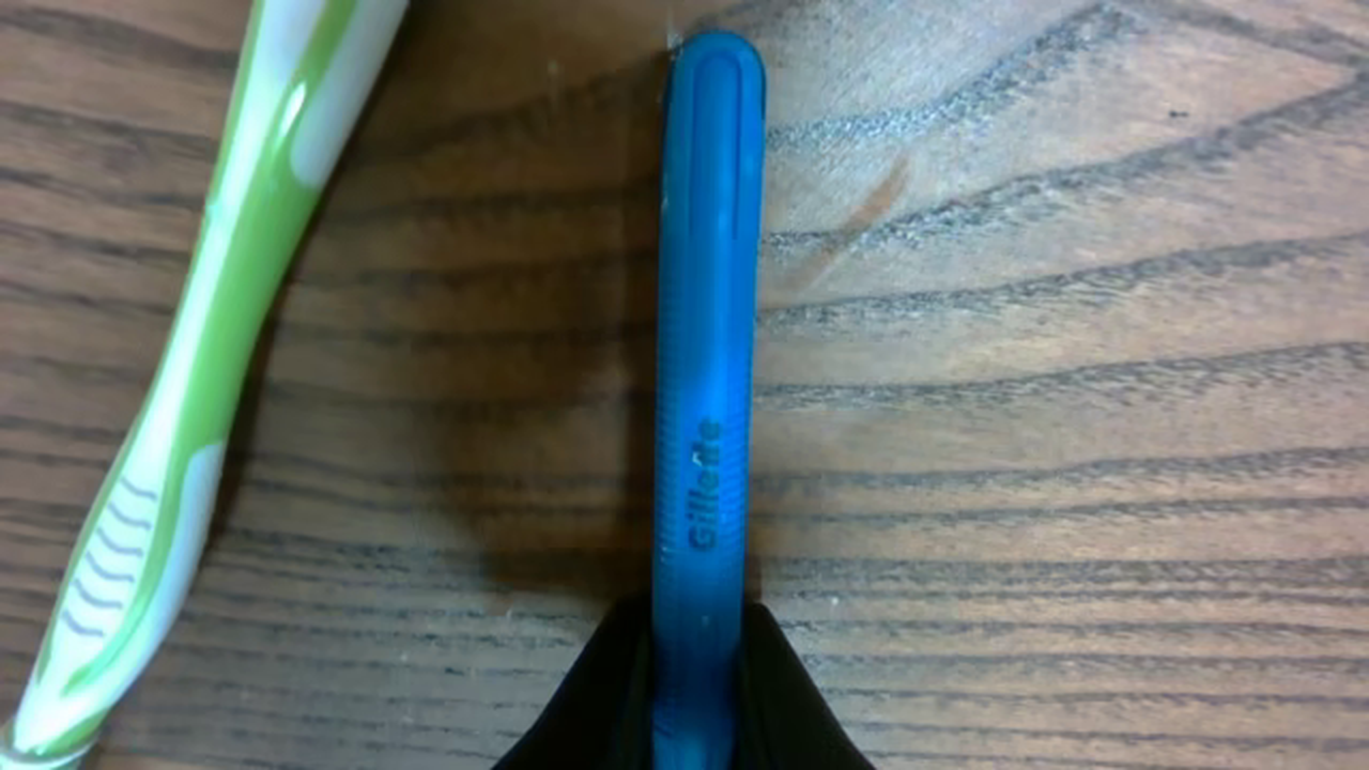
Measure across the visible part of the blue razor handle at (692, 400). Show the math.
True size ≈ 1.0 cm
Edges: (657, 399), (749, 403)
Size in pixels = sqrt((749 - 657)^2 + (403 - 399)^2) = 92 px
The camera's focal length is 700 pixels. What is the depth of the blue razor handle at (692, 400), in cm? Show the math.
Depth = focal length * true size / size in pixels = 700 * 1.0 / 92 = 7.6 cm
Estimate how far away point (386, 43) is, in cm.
7.1
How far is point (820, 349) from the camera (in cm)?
8.6
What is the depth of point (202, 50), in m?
0.07
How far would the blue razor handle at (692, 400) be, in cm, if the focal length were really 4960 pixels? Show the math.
Depth = focal length * true size / size in pixels = 4960 * 1.0 / 92 = 53.9 cm
